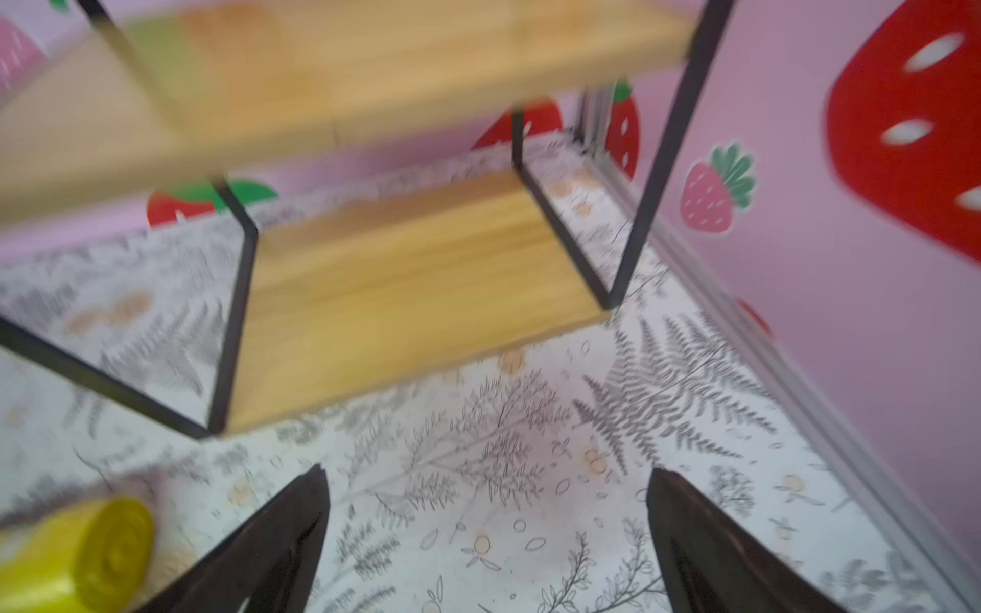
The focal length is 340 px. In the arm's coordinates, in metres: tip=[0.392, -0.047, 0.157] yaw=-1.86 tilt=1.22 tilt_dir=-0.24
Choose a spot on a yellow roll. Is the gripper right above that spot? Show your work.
Yellow roll: pixel (83, 573)
Where the gripper would land: (517, 568)
Offset right in the picture ≈ -0.207 m
Offset up in the picture ≈ -0.005 m
Picture right, in the arm's axes = (cos(yaw), sin(yaw)) = (cos(-1.86), sin(-1.86)) = (-0.285, -0.958)
Picture up, in the arm's axes = (-sin(yaw), cos(yaw)) = (0.958, -0.285)
Move = offset right * picture right + offset up * picture up = -0.207 * (-0.285, -0.958) + (-0.005) * (0.958, -0.285) = (0.054, 0.200) m
Goal = tip + move = (0.392, -0.047) + (0.054, 0.200) = (0.446, 0.153) m
Distance to move = sqrt(0.054^2 + 0.200^2) = 0.207 m
Lined up (within 0.02 m)? 0.207 >= 0.02, so no
